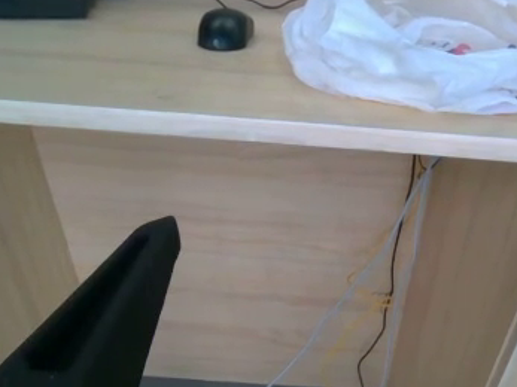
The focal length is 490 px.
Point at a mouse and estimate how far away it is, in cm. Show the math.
Location: (225, 29)
Opposite edges: (198, 29), (254, 29)
Span in pixels = 254 − 198 = 56 px
Physical span ≈ 6.0 cm
Distance = focal length × physical span ÷ span in pixels = 490 × 6.0 ÷ 56 = 52.5 cm
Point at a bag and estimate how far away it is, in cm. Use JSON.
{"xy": [514, 66], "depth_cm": 37.9}
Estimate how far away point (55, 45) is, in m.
0.501
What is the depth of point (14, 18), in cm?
56.9
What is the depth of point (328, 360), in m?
1.271
